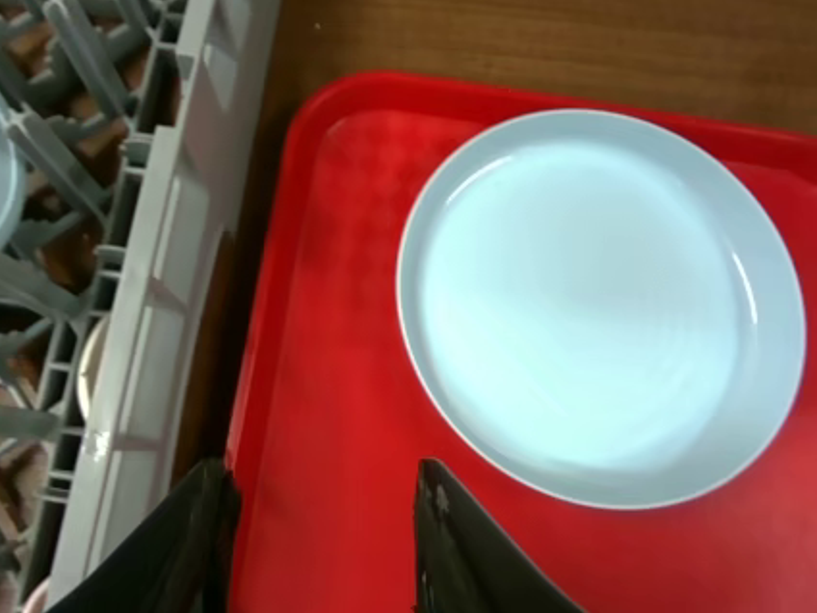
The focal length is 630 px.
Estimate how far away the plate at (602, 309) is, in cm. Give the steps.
Real size ≈ 18.6 cm
Edge pixels: (410, 214), (791, 404)
Size in pixels = √((791 - 410)² + (404 - 214)²) = 426 px
Depth = focal length · real size / size in pixels = 630 · 18.6 / 426 = 27.5 cm
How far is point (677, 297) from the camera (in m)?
0.30
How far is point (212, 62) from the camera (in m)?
0.26
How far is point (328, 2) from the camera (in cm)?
35.1
